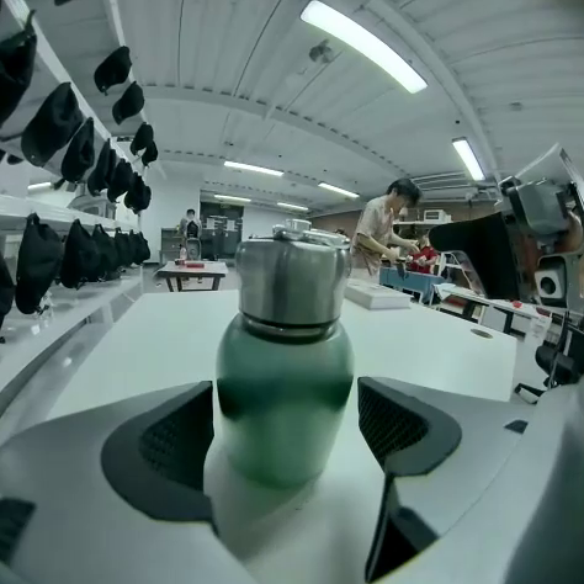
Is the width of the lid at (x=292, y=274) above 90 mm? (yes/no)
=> no
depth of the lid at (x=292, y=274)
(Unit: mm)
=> 56
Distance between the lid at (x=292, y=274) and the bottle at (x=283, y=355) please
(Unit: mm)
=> 27
